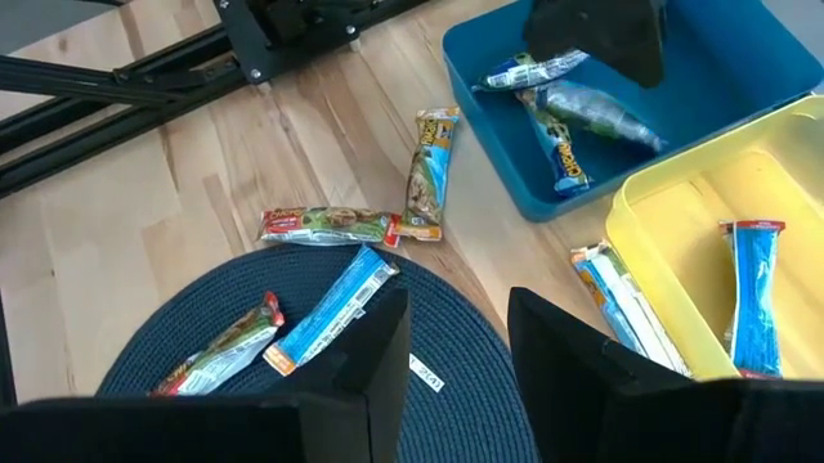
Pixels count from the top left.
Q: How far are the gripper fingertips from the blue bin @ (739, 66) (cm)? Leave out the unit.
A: 41.7
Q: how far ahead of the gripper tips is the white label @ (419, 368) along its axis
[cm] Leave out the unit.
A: 17.7
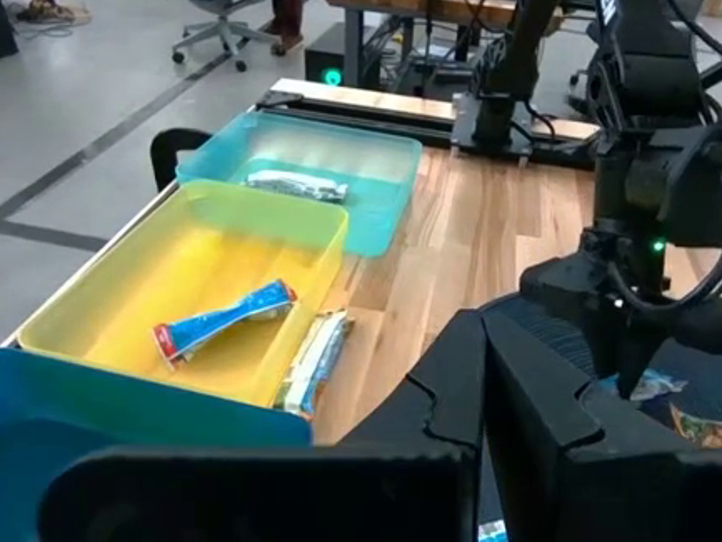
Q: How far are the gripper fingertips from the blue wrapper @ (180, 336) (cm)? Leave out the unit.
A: 44.0
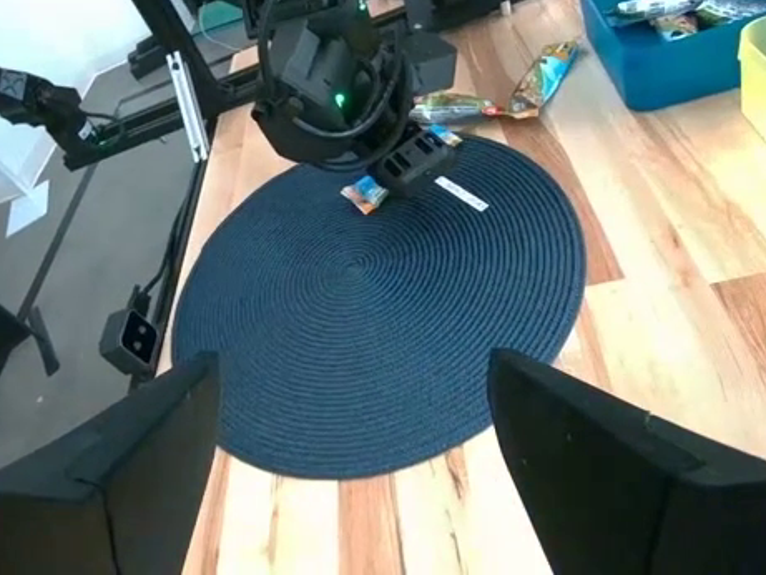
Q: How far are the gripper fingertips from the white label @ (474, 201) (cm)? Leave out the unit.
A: 40.3
